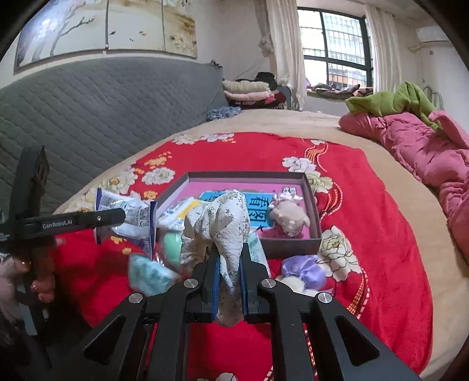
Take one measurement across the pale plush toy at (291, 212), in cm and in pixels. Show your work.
Physical size ≈ 5.0 cm
Edges: (272, 219), (303, 209)
Size in the image = sqrt((303 - 272)^2 + (219 - 209)^2) = 33 px
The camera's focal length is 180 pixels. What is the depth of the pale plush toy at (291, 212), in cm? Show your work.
Distance from the camera = focal length * physical size / size in the image = 180 * 5.0 / 33 = 27.3 cm
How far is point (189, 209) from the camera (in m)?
0.341
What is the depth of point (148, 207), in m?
0.204
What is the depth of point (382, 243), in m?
0.226
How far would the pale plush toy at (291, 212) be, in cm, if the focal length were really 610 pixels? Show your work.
Distance from the camera = focal length * physical size / size in the image = 610 * 5.0 / 33 = 92.4 cm
